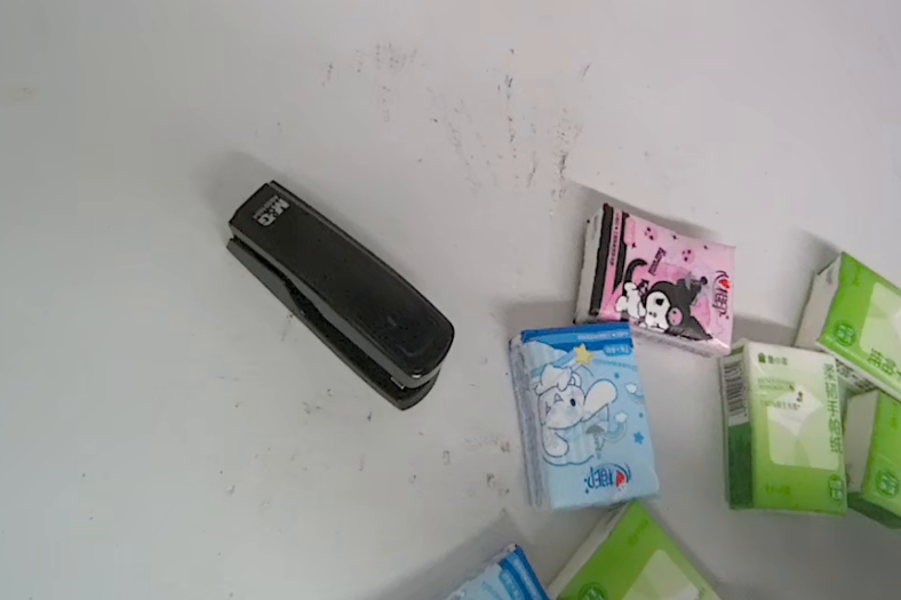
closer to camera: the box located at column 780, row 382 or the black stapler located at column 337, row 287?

I'd say the black stapler.

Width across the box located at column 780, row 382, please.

roughly 6 cm

